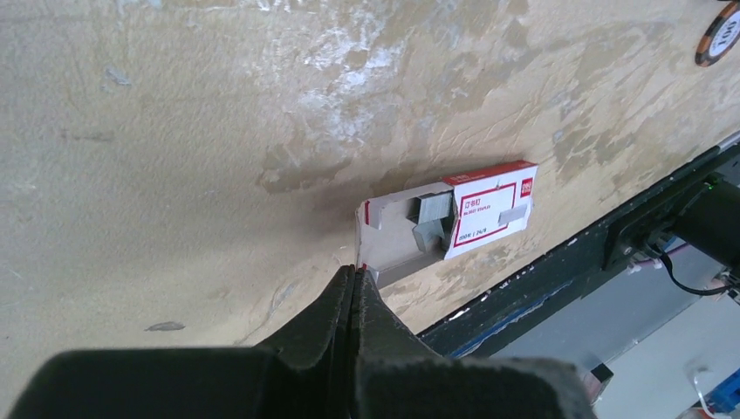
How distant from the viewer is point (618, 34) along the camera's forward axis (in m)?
0.185

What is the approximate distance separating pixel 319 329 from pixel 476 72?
0.411ft

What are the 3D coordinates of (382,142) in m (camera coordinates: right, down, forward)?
(0.003, -0.029, 0.157)

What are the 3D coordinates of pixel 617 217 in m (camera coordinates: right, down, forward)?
(0.210, 0.004, 0.323)

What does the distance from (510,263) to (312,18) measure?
23.1 cm

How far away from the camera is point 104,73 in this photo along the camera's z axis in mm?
99

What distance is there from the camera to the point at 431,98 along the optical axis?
0.508 feet

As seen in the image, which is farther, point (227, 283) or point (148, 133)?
point (227, 283)

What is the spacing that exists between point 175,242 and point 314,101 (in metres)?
0.073

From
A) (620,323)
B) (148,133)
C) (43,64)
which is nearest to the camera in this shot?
(43,64)

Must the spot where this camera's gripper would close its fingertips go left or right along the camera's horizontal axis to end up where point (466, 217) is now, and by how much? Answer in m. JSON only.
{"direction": "right", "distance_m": 0.051}

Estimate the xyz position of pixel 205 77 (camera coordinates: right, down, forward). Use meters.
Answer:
(-0.051, -0.040, 0.111)

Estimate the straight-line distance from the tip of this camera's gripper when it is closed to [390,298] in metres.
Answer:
0.091

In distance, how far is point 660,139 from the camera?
0.916ft

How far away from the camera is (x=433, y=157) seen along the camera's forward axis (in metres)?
0.176

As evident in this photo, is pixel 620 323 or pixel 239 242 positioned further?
pixel 620 323

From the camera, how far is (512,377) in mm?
32

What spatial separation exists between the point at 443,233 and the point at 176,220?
115 millimetres

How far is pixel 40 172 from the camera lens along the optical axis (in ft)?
0.345

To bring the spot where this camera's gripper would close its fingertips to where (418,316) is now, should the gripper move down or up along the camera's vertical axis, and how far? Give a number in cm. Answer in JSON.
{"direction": "down", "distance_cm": 4.9}

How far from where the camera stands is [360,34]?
124mm

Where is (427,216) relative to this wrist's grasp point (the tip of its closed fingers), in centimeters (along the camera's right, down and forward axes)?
(3.0, -2.2, 1.6)

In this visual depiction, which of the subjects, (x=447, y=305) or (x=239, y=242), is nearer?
(x=239, y=242)

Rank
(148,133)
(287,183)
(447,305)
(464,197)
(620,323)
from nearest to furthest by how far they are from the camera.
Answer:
(148,133)
(287,183)
(464,197)
(447,305)
(620,323)

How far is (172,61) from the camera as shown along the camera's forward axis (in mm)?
104

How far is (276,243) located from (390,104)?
0.248ft

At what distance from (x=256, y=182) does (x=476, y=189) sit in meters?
0.097
